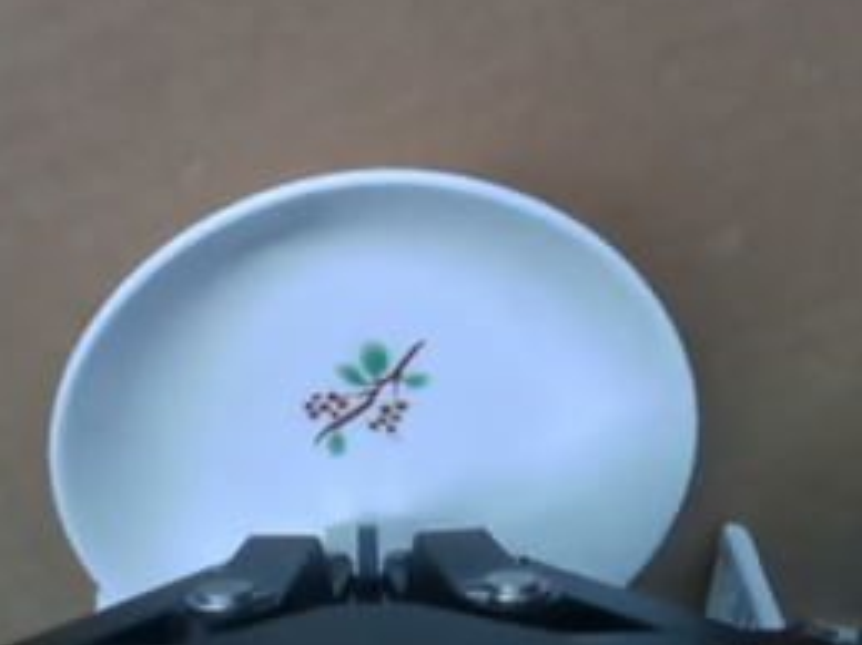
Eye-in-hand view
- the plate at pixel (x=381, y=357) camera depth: 22.9 cm.
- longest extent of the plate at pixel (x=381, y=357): 9.3 cm.
